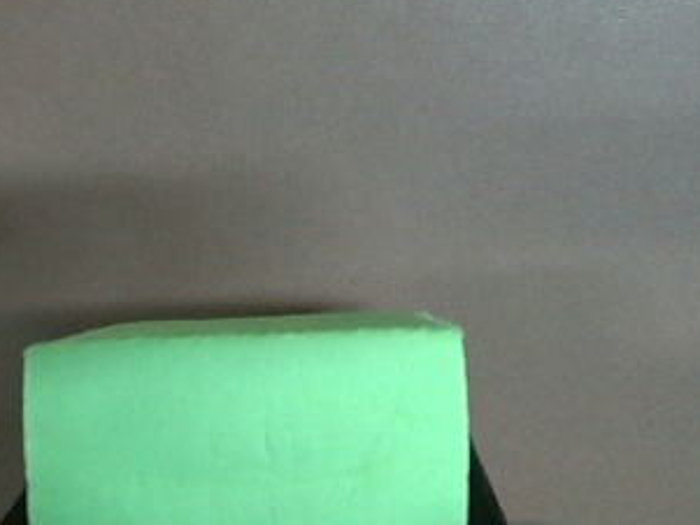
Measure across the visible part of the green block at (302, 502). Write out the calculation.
Physical size ≈ 5.7 cm
Edges: (29, 502), (466, 502)
Size in the image = 466 - 29 = 437 px
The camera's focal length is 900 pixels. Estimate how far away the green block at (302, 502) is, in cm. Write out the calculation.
Depth = focal length × physical size / size in the image = 900 × 5.7 / 437 = 11.7 cm
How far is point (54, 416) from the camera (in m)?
0.117
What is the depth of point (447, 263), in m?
0.208
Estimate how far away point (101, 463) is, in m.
0.116
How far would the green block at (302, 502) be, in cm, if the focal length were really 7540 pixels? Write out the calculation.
Depth = focal length × physical size / size in the image = 7540 × 5.7 / 437 = 98.3 cm
